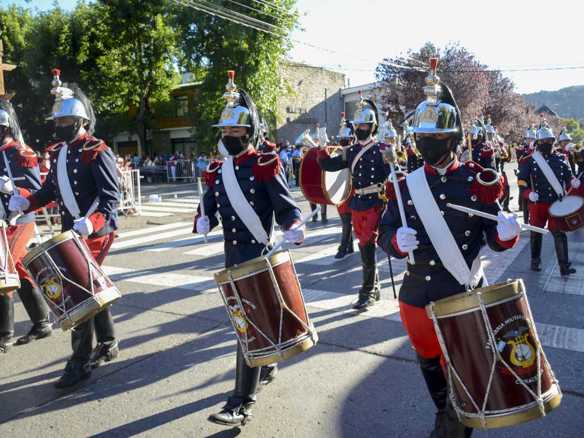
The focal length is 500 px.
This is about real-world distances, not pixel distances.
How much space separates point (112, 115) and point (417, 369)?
37.1 meters

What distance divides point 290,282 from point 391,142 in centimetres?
255

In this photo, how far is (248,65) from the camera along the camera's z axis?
26813 millimetres

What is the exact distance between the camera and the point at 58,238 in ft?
12.4

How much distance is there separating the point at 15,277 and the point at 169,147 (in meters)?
37.1

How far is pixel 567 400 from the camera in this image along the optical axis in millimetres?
3600

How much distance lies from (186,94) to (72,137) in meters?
35.3

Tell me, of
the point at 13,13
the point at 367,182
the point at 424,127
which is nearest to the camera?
the point at 424,127

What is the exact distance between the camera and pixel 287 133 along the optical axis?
35851 millimetres

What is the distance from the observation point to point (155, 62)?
1303 inches

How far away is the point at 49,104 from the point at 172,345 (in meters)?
34.1

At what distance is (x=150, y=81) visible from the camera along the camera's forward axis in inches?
1320

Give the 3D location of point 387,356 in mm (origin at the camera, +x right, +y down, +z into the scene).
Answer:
(860, 1233, 4470)

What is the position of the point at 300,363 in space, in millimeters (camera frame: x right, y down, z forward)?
(75, 1293, 4484)

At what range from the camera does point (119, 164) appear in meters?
17.3

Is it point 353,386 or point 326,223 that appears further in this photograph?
point 326,223

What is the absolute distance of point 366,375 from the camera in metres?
4.14

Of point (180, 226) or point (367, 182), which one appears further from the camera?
point (180, 226)

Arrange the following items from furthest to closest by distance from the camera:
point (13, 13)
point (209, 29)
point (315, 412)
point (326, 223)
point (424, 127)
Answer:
point (13, 13) > point (209, 29) > point (326, 223) > point (315, 412) > point (424, 127)

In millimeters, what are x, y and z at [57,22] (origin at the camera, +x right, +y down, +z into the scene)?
(-15141, -12705, 32509)

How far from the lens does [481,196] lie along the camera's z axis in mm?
2830

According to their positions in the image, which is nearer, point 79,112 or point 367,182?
point 79,112

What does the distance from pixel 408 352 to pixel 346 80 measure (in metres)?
39.1
